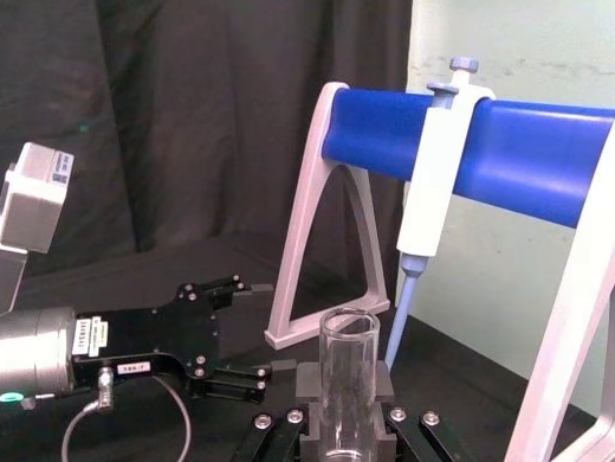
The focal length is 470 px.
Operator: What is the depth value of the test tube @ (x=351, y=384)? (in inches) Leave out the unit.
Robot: 5.4
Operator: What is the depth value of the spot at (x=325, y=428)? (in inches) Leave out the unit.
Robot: 5.5
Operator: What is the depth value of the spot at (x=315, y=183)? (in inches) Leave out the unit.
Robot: 18.9
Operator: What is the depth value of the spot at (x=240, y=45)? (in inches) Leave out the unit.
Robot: 28.5
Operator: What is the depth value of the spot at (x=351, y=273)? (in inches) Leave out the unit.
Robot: 38.3
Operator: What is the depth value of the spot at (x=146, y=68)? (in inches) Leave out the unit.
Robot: 26.4
